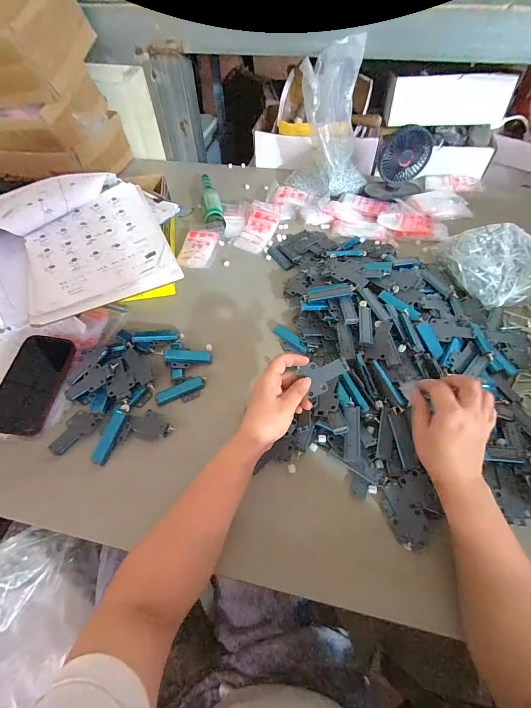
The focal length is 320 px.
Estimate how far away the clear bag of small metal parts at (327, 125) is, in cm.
74.8
